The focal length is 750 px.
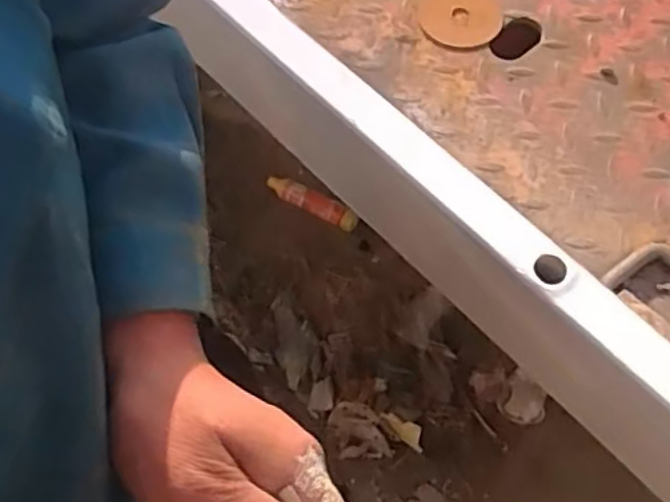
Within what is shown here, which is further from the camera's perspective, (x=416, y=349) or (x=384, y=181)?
(x=416, y=349)

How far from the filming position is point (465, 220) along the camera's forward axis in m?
0.529

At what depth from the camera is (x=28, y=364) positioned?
281 millimetres

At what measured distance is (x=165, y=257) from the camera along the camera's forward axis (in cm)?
37.5

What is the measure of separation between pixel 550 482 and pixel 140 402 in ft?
4.133

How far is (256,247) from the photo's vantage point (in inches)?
67.50

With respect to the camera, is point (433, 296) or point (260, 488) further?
point (433, 296)

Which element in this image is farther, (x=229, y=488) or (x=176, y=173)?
(x=176, y=173)

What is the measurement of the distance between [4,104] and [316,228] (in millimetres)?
1518

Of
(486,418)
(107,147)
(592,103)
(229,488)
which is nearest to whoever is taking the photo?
(229,488)

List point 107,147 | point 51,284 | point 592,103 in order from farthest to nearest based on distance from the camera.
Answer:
point 592,103
point 107,147
point 51,284

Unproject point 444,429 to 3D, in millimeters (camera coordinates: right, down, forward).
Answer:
(214, 350, 1480)

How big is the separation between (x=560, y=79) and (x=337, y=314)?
1009 mm

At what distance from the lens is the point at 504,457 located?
1.456 metres

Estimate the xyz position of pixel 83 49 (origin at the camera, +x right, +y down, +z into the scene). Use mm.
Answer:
(-128, -102, 383)

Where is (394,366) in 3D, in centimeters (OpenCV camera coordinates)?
(12.2, 23.5, 153.1)

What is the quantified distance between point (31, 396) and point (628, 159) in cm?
49.7

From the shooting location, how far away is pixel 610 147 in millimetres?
617

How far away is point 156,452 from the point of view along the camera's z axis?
1.055ft

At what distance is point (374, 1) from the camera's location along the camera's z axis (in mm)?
694

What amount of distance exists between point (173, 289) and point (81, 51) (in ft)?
0.427

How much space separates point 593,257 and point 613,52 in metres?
0.208

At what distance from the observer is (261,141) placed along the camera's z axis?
73.12 inches
